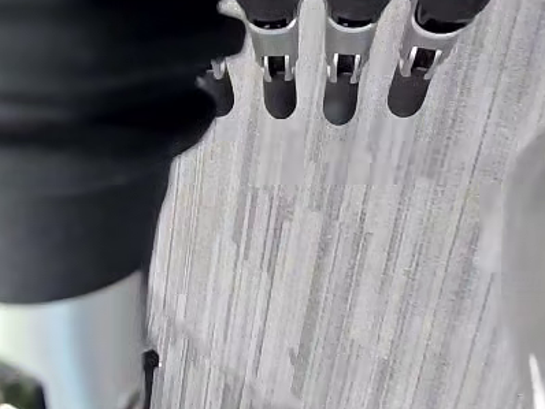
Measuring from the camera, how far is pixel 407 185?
65.1cm

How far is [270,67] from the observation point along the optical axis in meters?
0.149

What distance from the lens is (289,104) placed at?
175 mm

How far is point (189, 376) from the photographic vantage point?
1.177 m

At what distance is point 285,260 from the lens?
0.872 metres

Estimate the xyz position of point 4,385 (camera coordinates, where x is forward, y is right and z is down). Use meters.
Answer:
(0.065, -0.041, 0.028)

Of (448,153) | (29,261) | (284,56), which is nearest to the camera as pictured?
(29,261)

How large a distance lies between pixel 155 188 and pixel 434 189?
0.614 metres

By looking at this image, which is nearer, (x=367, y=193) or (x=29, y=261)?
(x=29, y=261)

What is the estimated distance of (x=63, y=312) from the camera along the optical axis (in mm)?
61

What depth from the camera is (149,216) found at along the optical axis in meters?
0.067

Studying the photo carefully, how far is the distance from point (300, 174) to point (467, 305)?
0.363 meters

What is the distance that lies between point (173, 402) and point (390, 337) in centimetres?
82.0

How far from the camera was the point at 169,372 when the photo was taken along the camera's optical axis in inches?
49.56

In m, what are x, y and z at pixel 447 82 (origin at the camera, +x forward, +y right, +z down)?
(0.584, 0.250, -0.175)

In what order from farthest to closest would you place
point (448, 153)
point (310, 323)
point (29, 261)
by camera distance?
point (310, 323), point (448, 153), point (29, 261)

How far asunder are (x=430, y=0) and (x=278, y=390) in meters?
0.966

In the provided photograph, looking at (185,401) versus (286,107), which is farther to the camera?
(185,401)

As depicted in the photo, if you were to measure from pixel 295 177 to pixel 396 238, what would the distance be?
0.237 meters

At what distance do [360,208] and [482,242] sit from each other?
0.662 feet

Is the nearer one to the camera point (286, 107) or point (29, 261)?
point (29, 261)

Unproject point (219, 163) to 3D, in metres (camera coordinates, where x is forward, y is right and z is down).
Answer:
(0.971, -0.124, -0.098)

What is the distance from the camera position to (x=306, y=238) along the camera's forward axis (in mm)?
822
